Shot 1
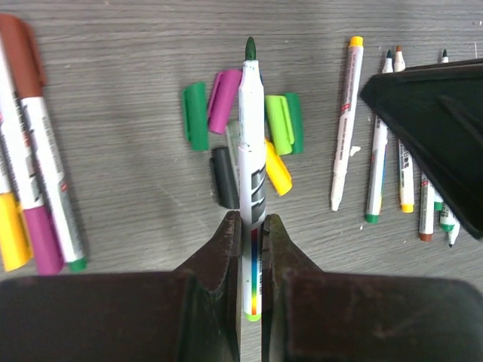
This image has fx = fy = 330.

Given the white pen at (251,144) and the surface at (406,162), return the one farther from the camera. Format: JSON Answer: {"estimate": "surface at (406,162)"}
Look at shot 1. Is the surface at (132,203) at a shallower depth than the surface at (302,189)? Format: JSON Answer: {"estimate": true}
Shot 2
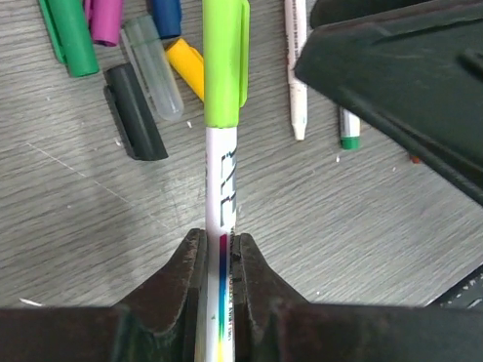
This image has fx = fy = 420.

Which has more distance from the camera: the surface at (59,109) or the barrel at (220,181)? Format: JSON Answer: {"estimate": "surface at (59,109)"}
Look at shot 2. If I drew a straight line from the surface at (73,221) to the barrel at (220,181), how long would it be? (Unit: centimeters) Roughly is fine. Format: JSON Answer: {"estimate_cm": 7}
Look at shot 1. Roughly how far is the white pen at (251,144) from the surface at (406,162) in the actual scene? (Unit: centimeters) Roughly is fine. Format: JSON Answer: {"estimate_cm": 19}
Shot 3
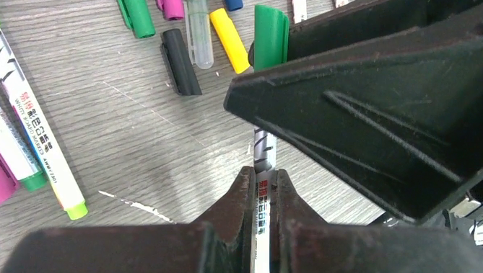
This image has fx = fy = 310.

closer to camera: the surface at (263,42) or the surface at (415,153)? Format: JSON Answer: {"estimate": "surface at (415,153)"}
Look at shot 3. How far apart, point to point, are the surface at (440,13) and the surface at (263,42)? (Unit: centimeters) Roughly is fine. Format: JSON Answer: {"estimate_cm": 7}
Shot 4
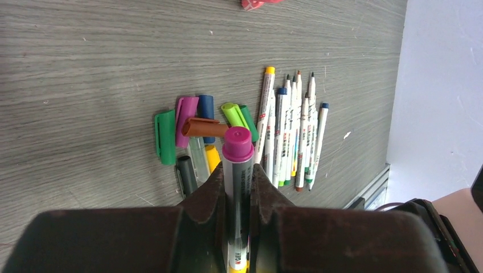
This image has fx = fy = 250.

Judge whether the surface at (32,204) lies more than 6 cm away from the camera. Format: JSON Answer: {"estimate": true}
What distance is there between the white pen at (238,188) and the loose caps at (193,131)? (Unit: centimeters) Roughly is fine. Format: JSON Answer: {"estimate_cm": 9}
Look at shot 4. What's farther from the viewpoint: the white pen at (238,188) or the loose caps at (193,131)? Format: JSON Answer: {"estimate": "loose caps"}
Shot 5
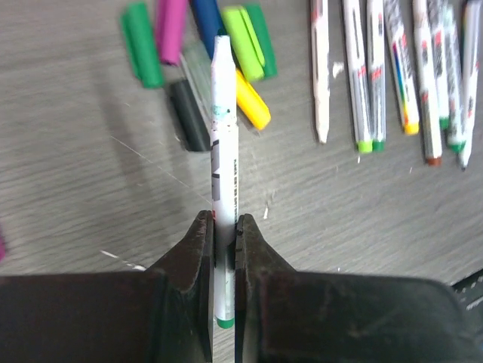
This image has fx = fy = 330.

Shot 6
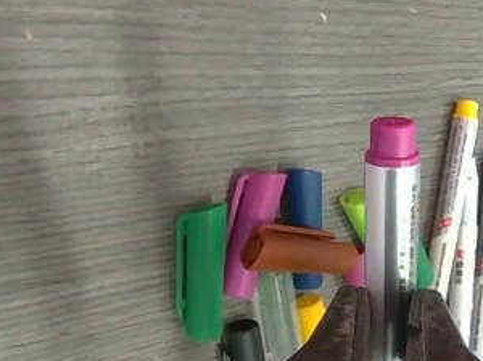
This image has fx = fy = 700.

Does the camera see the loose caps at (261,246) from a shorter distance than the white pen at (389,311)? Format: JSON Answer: {"estimate": false}
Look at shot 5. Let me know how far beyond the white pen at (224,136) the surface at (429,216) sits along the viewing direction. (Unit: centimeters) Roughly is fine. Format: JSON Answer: {"estimate_cm": 15}
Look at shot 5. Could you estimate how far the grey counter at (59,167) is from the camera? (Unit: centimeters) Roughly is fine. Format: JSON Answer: {"estimate_cm": 16}
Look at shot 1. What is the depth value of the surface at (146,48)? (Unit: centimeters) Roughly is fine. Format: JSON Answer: {"estimate_cm": 20}
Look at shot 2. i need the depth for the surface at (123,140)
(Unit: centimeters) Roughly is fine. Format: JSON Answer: {"estimate_cm": 18}
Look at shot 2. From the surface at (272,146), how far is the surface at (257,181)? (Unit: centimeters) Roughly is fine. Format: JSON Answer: {"estimate_cm": 2}
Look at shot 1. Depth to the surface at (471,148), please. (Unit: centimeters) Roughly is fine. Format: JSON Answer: {"estimate_cm": 12}
